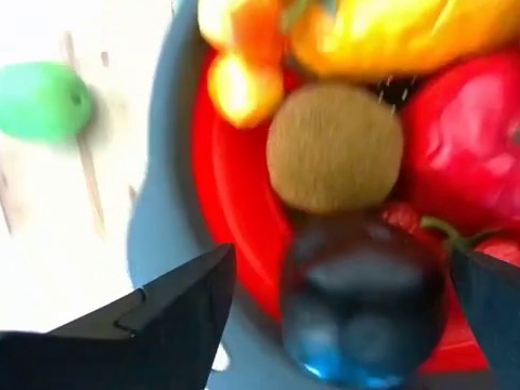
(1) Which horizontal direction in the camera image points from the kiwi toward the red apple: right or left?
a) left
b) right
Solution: b
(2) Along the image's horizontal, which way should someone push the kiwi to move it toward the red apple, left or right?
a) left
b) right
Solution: b
